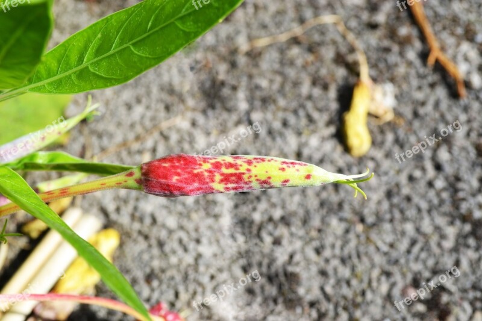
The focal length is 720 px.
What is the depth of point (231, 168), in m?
0.19
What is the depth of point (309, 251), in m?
0.29
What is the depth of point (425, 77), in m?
0.31
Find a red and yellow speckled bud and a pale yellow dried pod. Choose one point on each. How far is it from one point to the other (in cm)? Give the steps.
Red and yellow speckled bud: at (232, 174), depth ≈ 18.7 cm
Pale yellow dried pod: at (358, 121), depth ≈ 29.9 cm
Offset in the image plane ≈ 5.4 cm
Depth offset = 29.9 − 18.7 = 11.2 cm
Total distance = √(offset in the image plane² + depth offset²) = √(5.4² + 11.2²) = 12.4 cm
